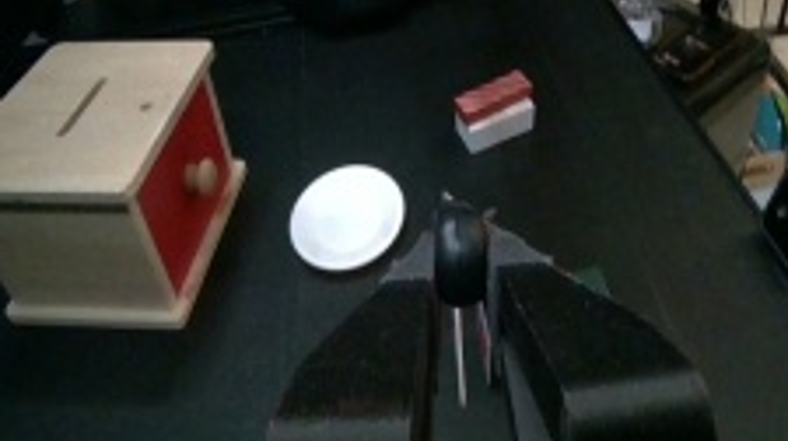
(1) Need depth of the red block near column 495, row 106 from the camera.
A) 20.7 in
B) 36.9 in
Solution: A)
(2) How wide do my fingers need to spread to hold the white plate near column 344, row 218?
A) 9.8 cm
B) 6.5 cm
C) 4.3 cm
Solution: A)
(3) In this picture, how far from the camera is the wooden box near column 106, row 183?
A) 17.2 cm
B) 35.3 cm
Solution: B)
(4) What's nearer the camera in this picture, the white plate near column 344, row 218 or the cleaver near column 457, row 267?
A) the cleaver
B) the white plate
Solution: A)
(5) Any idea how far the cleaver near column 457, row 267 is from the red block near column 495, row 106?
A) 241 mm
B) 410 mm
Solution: B)
